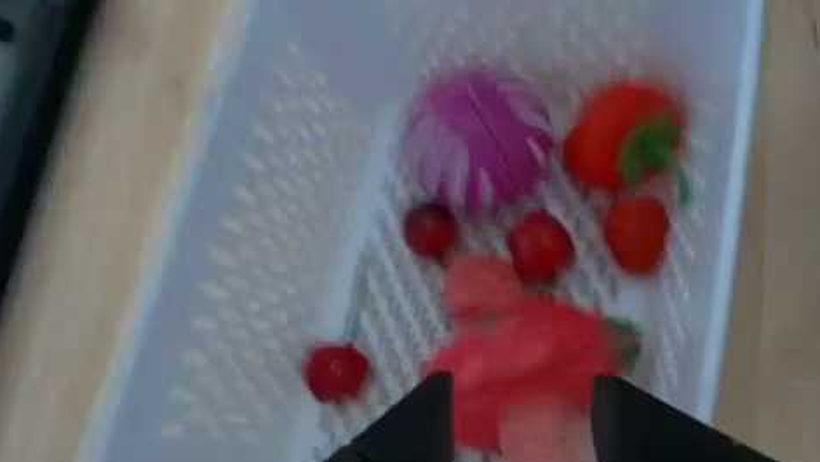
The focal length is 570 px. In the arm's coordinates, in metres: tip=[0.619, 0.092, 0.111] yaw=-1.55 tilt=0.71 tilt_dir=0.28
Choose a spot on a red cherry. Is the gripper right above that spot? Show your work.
Red cherry: pixel (338, 368)
Where the gripper would land: (555, 439)
Offset right in the picture ~ -0.081 m
Offset up in the picture ~ 0.030 m
Picture right, in the arm's axes = (cos(yaw), sin(yaw)) = (cos(-1.55), sin(-1.55)) = (0.021, -1.000)
Picture up, in the arm's axes = (-sin(yaw), cos(yaw)) = (1.000, 0.021)
Move = offset right * picture right + offset up * picture up = -0.081 * (0.021, -1.000) + 0.030 * (1.000, 0.021) = (0.028, 0.082) m
Goal = tip + move = (0.619, 0.092) + (0.028, 0.082) = (0.647, 0.174) m
Distance to move = sqrt(0.028**2 + 0.082**2) = 0.087 m
Lined up (within 0.02 m)? 0.087 >= 0.02, so no
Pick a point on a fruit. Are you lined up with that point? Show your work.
Fruit: pixel (540, 241)
Where the gripper would land: (555, 439)
Offset right in the picture ~ -0.003 m
Offset up in the picture ~ 0.070 m
Picture right, in the arm's axes = (cos(yaw), sin(yaw)) = (cos(-1.55), sin(-1.55)) = (0.021, -1.000)
Picture up, in the arm's axes = (-sin(yaw), cos(yaw)) = (1.000, 0.021)
Move = offset right * picture right + offset up * picture up = -0.003 * (0.021, -1.000) + 0.070 * (1.000, 0.021) = (0.070, 0.004) m
Goal = tip + move = (0.619, 0.092) + (0.070, 0.004) = (0.689, 0.096) m
Distance to move = sqrt(0.070**2 + 0.004**2) = 0.070 m
Lined up (within 0.02 m)? 0.070 >= 0.02, so no
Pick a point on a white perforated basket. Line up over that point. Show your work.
White perforated basket: pixel (211, 428)
Where the gripper would land: (555, 439)
Offset right in the picture ~ -0.120 m
Offset up in the picture ~ 0.007 m
Picture right, in the arm's axes = (cos(yaw), sin(yaw)) = (cos(-1.55), sin(-1.55)) = (0.021, -1.000)
Picture up, in the arm's axes = (-sin(yaw), cos(yaw)) = (1.000, 0.021)
Move = offset right * picture right + offset up * picture up = -0.120 * (0.021, -1.000) + 0.007 * (1.000, 0.021) = (0.004, 0.120) m
Goal = tip + move = (0.619, 0.092) + (0.004, 0.120) = (0.623, 0.212) m
Distance to move = sqrt(0.004**2 + 0.120**2) = 0.120 m
Lined up to begin with (within 0.02 m)? 0.120 >= 0.02, so no
